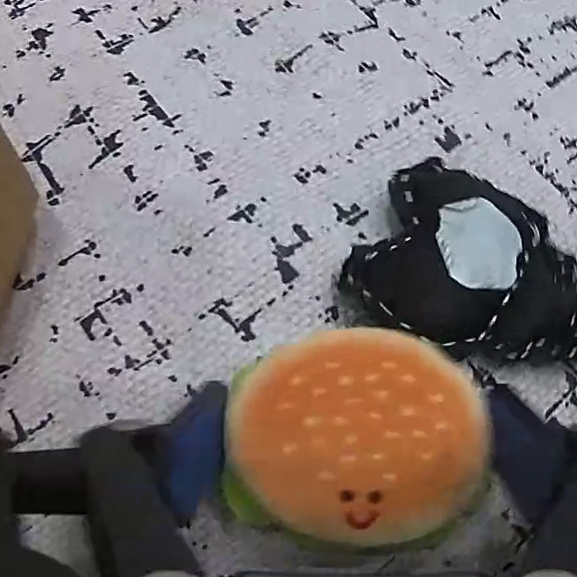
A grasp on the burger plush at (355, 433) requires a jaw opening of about 0.05m.
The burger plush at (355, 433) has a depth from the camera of 0.11m.
